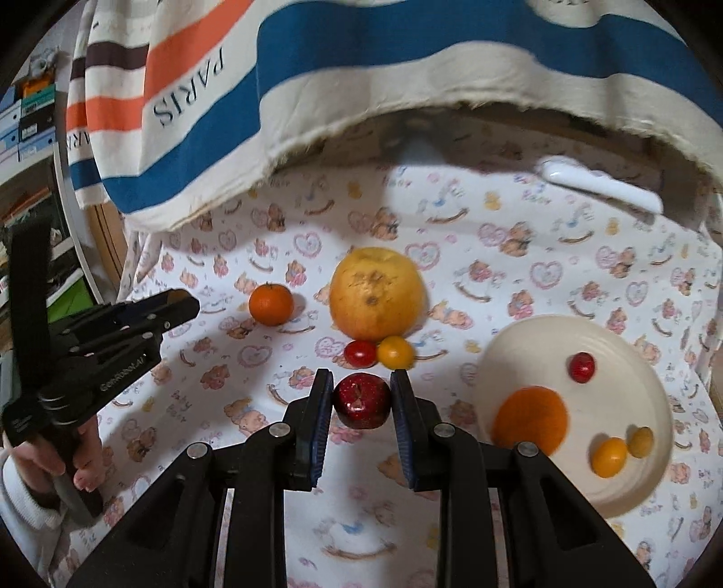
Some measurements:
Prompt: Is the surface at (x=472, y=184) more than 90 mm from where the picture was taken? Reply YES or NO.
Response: YES

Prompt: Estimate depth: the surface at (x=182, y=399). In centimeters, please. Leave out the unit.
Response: 20.5

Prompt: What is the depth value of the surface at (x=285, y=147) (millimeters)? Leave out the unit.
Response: 154

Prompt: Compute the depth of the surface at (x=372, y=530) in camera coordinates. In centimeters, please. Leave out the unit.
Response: 12.1

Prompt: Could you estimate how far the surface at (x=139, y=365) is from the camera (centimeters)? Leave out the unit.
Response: 11.3

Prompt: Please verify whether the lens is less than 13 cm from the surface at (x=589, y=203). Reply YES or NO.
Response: NO

